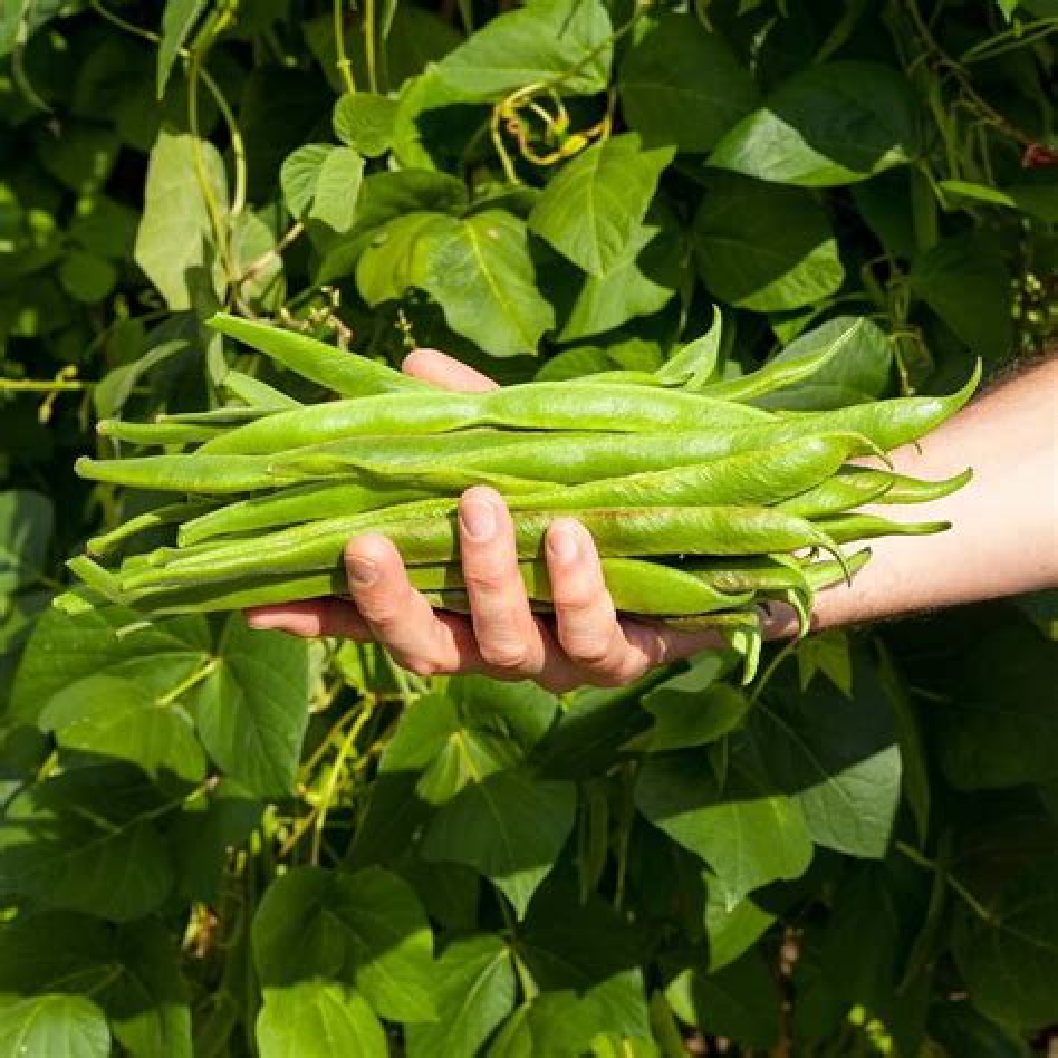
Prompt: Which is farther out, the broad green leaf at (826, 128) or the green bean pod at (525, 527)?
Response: The broad green leaf.

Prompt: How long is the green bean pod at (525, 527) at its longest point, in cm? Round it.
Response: 23 centimeters.

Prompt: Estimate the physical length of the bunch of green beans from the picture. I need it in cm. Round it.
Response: 29 centimeters.

